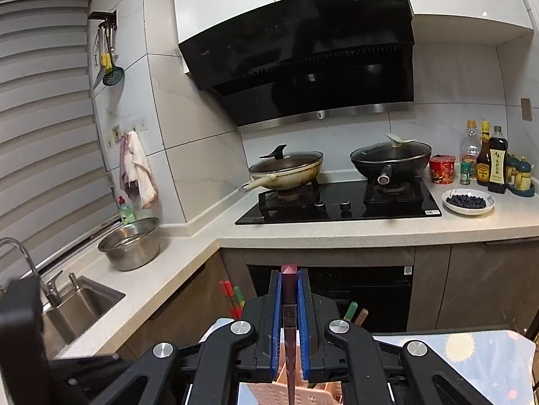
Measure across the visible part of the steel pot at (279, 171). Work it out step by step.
Actual size ≈ 30.3 cm
Edge pixels: (249, 168), (320, 166)
Size in pixels = sqrt((320 - 249)^2 + (168 - 166)^2) = 71 px
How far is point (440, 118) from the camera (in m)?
0.978
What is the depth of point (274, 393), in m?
0.269
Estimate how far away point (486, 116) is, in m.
0.879
